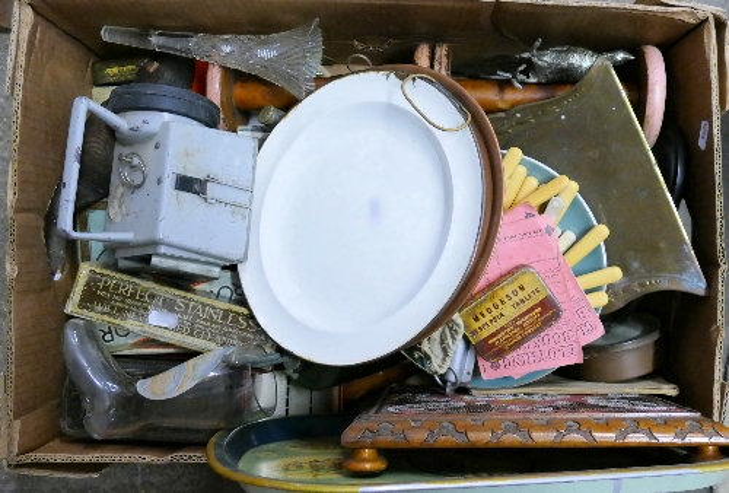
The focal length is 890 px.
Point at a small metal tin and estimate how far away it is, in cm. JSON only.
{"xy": [511, 314], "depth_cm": 80.6}
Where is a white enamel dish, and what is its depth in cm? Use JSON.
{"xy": [362, 218], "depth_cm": 81.3}
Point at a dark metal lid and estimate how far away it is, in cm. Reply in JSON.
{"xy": [165, 102], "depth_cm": 81.1}
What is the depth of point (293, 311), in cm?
83.4
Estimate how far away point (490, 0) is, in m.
0.82
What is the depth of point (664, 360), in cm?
89.8
